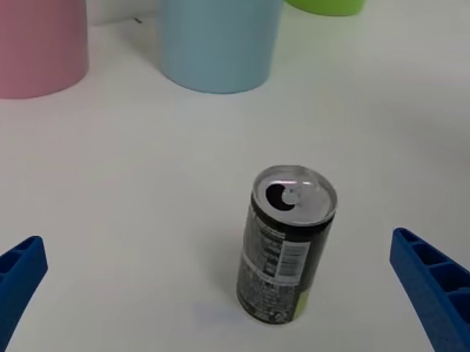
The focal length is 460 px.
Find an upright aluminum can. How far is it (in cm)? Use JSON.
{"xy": [283, 243], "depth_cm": 27.3}
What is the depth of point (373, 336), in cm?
31.8
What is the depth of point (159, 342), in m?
0.304
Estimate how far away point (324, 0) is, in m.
0.802
